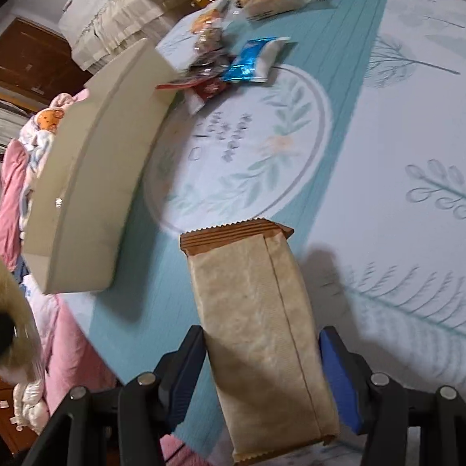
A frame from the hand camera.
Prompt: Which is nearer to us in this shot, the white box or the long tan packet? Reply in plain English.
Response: From the camera's viewpoint, the closer of the white box and the long tan packet is the long tan packet.

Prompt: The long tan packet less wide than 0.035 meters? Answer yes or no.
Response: no

